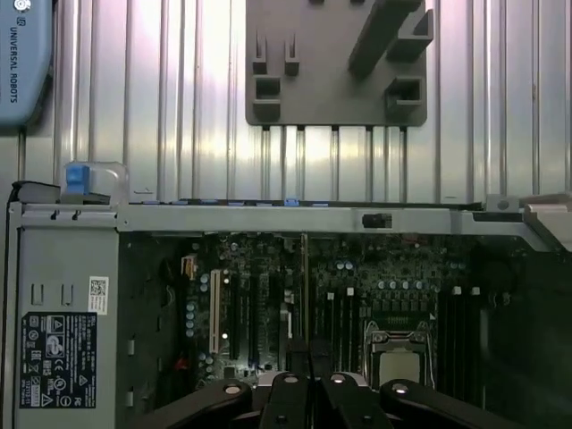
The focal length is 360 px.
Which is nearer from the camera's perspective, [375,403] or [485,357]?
[375,403]

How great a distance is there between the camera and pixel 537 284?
0.983ft

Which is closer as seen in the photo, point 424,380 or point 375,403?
point 375,403

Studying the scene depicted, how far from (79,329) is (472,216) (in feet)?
0.929

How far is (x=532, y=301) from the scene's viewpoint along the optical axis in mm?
306

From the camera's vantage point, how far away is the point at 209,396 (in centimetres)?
9.7

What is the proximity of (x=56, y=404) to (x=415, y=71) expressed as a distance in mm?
456

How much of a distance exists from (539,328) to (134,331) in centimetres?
33.1

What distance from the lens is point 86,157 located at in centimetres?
40.0

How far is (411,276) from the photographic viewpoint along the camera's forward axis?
387 millimetres

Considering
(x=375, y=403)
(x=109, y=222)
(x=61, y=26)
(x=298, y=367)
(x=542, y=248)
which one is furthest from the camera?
(x=61, y=26)

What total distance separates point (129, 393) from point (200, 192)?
21.6cm

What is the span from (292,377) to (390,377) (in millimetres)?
308

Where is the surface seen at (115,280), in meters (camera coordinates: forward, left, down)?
(0.236, 0.113, 0.040)

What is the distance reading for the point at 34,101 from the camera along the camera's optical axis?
0.372 metres

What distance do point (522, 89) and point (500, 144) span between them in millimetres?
71

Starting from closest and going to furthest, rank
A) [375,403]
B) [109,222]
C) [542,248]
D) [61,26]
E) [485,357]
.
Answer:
[375,403] < [109,222] < [542,248] < [485,357] < [61,26]

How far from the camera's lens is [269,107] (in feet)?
1.221

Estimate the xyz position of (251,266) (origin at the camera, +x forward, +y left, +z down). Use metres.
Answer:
(0.384, 0.036, 0.051)

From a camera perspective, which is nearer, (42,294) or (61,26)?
(42,294)

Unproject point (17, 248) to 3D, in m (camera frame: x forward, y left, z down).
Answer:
(0.231, 0.177, 0.019)

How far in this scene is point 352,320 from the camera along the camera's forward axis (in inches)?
15.06

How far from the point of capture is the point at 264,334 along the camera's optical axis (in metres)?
0.379
